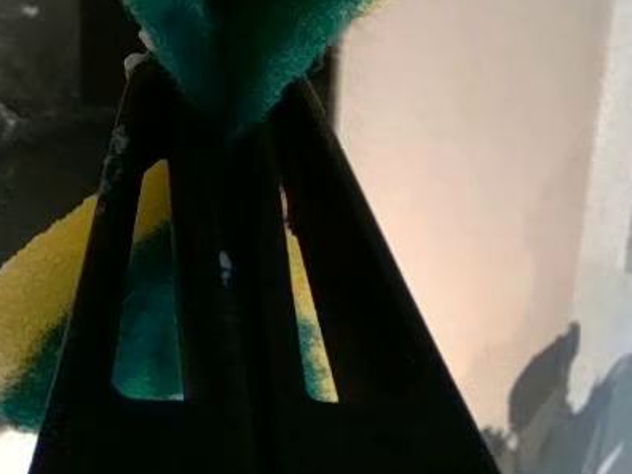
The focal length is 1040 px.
the depth at the point at (497, 361)? (Unit: centimeters) No need to be exact. About 67cm.
Give me the range from the camera to the point at (412, 63). (Unit: centimeters) No need to be exact. It's 50cm away.
depth of the point at (541, 272)
(Unit: centimeters) No need to be exact. Looks like 68cm.
From this vantage point, how far off is the point at (495, 326)? (Unit: centimeters) No need to be exact. 66cm, roughly.
How far away from the viewer does the point at (63, 66) sit? (Unit: centimeters) No need to be exact. Depth: 61cm.
am i right that the point at (406, 110) is further from camera than the point at (581, 343) no
Not the pixel distance, the real one: how far is the point at (495, 326) from the point at (541, 272)? (Unit: centimeters) No need to be exact. Best guess: 5cm.
I'd like to know the distance between the point at (497, 361) and the point at (63, 66). (Unit: centimeters) No need to be exact. Close to 32cm.
